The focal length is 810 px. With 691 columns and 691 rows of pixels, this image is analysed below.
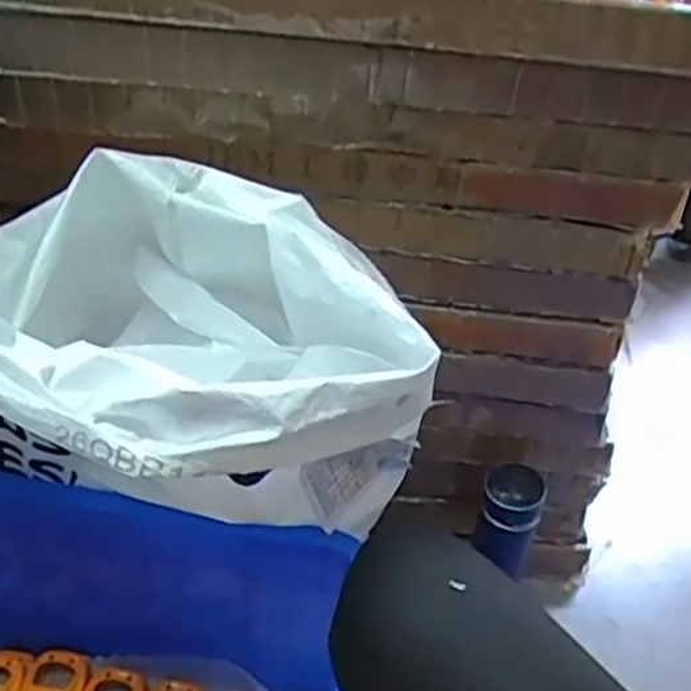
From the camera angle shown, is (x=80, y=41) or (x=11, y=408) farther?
(x=80, y=41)

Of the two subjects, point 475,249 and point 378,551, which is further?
point 475,249

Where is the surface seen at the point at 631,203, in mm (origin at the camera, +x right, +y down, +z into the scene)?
(259, -128, 728)

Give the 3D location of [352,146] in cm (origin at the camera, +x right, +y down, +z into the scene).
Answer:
(0.6, -17.6, 71.2)

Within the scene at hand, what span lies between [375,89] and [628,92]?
0.207m

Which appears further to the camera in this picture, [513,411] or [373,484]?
[513,411]

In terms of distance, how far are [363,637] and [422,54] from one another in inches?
17.75

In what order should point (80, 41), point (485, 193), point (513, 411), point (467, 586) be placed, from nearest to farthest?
point (467, 586)
point (80, 41)
point (485, 193)
point (513, 411)

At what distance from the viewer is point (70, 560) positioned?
2.477 feet

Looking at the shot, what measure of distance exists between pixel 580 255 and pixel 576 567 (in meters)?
0.478

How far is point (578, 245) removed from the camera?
0.751 metres

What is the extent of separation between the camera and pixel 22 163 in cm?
73.5

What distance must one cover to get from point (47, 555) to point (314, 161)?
1.434 ft

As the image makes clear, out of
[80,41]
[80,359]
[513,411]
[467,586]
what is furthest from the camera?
[513,411]

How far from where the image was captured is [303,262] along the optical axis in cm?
57.7

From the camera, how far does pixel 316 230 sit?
0.593 meters

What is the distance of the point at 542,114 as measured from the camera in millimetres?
672

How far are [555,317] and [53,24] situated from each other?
516 mm

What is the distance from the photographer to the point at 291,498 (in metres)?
0.594

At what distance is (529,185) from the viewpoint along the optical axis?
2.370ft

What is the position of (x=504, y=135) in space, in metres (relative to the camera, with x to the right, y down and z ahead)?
(0.137, -0.180, 0.691)

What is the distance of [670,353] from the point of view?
5.247ft

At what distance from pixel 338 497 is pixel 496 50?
0.381 metres
